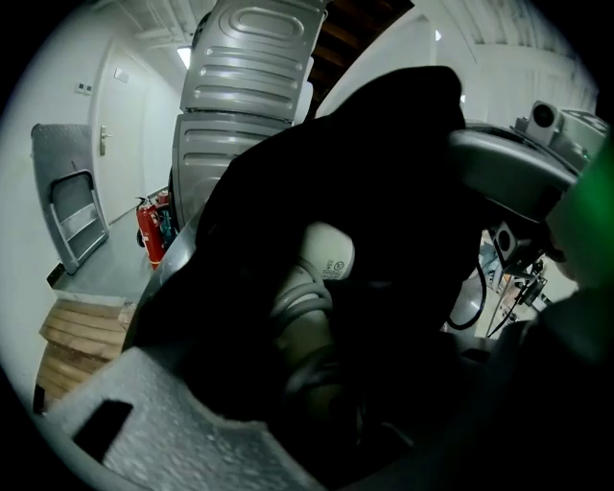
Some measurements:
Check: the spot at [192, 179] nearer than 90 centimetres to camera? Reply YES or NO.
YES

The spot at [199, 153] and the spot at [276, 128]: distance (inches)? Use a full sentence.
The spot at [199, 153] and the spot at [276, 128] are 13.1 inches apart.

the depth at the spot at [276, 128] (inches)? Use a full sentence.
From the viewpoint of this photo, the spot at [276, 128] is 19.6 inches away.

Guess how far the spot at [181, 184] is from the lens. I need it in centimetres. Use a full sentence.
From the lens, the spot at [181, 184] is about 46.3 centimetres away.

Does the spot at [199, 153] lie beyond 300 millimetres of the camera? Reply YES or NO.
YES

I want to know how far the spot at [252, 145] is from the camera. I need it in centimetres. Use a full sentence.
Looking through the camera, the spot at [252, 145] is about 50.5 centimetres away.

